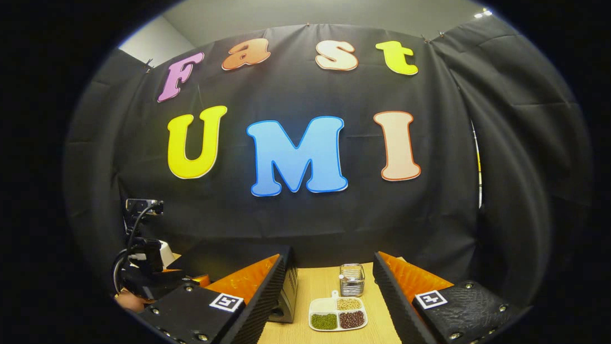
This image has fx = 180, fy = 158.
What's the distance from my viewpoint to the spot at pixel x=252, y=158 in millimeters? 666
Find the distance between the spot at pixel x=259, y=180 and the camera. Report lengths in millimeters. 654
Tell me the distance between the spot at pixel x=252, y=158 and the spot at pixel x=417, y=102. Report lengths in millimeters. 796
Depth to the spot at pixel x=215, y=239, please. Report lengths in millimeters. 643
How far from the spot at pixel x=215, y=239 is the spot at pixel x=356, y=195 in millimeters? 623
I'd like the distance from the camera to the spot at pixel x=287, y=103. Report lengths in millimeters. 684
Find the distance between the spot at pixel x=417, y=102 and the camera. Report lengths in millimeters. 670
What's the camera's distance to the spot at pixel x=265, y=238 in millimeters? 647
